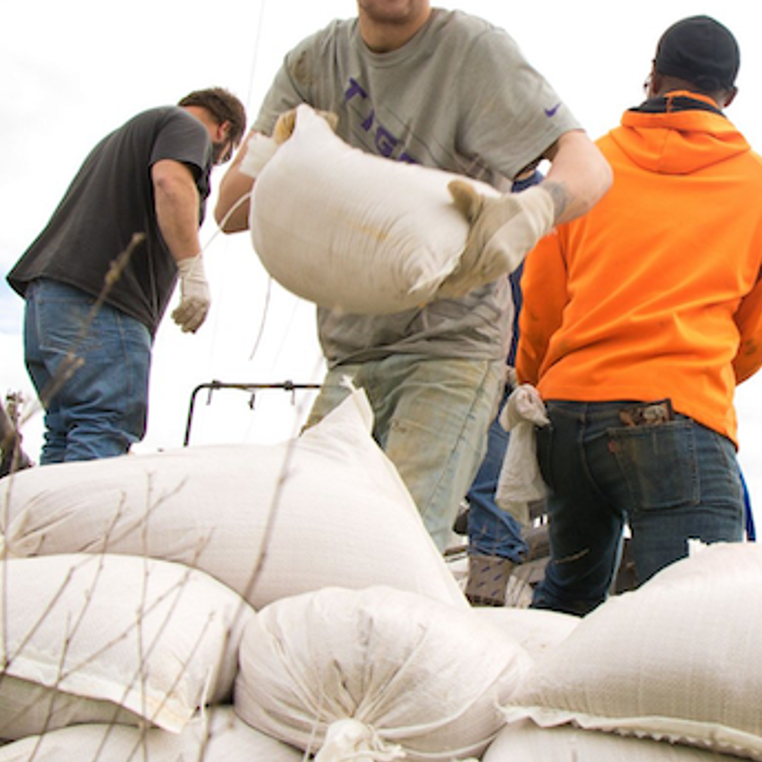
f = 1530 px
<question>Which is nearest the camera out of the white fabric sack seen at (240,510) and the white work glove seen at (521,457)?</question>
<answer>Going with the white fabric sack.</answer>
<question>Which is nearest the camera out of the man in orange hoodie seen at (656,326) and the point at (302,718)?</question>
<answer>Going with the point at (302,718).</answer>
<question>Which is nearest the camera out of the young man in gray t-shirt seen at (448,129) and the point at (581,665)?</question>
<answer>Going with the point at (581,665).</answer>
